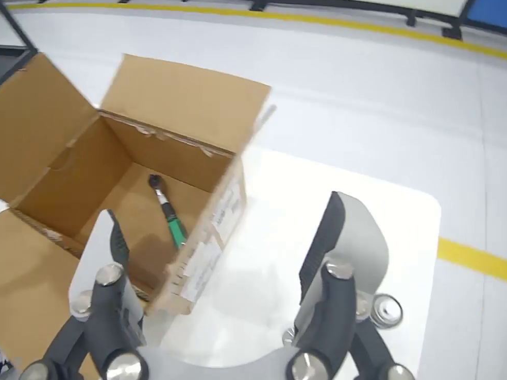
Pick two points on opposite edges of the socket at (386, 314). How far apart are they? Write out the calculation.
Physical size ≈ 4.1 cm
Edges: (386, 294), (386, 328)
Size in the image = 328 - 294 = 34 px
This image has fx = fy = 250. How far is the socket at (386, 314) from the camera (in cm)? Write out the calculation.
Distance from the camera = focal length × physical size / size in the image = 250 × 4.1 / 34 = 30.1 cm
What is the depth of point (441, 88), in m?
1.383
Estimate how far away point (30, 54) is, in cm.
72.4
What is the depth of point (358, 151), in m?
1.252
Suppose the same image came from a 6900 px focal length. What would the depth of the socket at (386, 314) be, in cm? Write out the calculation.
Distance from the camera = focal length × physical size / size in the image = 6900 × 4.1 / 34 = 832.1 cm
